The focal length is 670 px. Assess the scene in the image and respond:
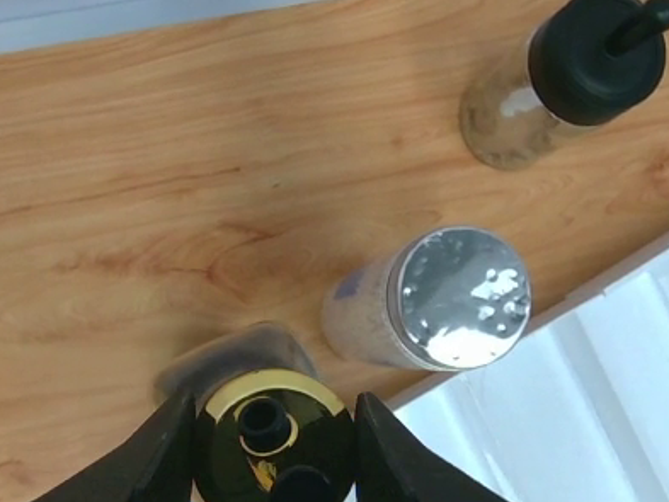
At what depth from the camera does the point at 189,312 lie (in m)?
0.39

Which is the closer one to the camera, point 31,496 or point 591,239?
point 31,496

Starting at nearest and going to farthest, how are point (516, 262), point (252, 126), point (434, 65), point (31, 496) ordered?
1. point (516, 262)
2. point (31, 496)
3. point (252, 126)
4. point (434, 65)

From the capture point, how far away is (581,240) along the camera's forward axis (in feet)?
1.47

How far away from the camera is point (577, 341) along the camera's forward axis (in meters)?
0.43

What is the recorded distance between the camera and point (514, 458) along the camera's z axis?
1.351ft

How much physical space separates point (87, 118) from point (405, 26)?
8.20 inches

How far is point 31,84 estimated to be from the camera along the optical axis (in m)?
0.39

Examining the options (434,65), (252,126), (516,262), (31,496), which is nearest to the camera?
(516,262)

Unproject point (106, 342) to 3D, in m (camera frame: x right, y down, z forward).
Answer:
(-0.132, 0.053, 0.373)

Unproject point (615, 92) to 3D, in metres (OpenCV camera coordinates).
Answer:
(0.136, -0.076, 0.343)

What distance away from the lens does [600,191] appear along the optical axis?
457mm

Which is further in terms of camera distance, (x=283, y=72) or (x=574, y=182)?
(x=574, y=182)

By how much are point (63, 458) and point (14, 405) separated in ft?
0.14

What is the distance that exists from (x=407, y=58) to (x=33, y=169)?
241mm

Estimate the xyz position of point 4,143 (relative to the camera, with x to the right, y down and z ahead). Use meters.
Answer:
(-0.191, -0.062, 0.377)

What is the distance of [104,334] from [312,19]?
0.764 feet

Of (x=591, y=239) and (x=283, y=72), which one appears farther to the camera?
(x=591, y=239)

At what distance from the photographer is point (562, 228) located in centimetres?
44.7

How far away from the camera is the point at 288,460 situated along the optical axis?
13.1 centimetres

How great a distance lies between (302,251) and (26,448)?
0.20m

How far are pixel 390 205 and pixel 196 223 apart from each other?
121mm

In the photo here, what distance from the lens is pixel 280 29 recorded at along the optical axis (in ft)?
1.39
